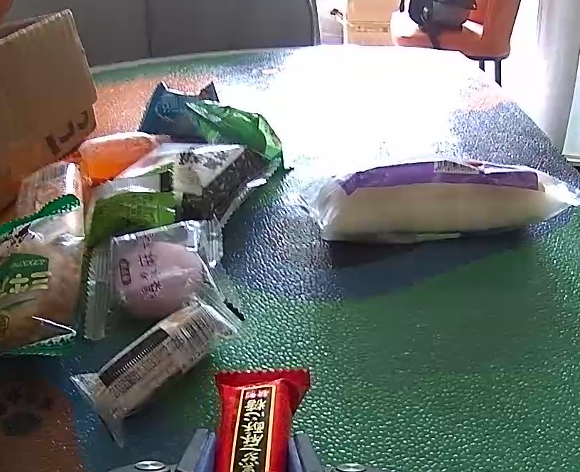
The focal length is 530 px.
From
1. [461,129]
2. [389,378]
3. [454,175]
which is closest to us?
[389,378]

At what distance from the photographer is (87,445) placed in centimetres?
16.7

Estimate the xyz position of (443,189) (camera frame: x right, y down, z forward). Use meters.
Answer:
(0.071, -0.023, 0.241)

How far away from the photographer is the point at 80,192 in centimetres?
27.8

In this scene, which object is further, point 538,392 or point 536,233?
point 536,233

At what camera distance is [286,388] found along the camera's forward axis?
0.142 meters

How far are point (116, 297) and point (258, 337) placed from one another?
0.060 metres

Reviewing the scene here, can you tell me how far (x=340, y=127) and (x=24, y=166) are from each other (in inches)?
8.34

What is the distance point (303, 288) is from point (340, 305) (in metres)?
0.019

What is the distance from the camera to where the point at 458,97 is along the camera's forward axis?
0.411m

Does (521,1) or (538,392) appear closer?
(538,392)

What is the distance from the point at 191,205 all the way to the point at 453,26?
68.79 inches

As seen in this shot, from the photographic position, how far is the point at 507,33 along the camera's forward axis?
65.10 inches

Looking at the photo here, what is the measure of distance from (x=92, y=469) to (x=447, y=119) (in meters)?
0.329

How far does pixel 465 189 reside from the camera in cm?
24.1

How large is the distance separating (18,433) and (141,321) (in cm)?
6.8

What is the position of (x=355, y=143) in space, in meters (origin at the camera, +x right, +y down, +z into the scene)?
(0.043, -0.061, 0.344)

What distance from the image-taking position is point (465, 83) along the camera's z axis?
442 millimetres

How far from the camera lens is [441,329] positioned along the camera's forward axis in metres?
0.207

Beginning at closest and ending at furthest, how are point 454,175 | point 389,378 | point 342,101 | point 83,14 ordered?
point 389,378
point 454,175
point 342,101
point 83,14

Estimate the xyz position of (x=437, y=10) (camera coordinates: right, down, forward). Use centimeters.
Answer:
(50.9, -78.9, 167.4)

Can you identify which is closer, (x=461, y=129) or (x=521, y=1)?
(x=461, y=129)

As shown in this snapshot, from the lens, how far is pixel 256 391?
0.138 meters
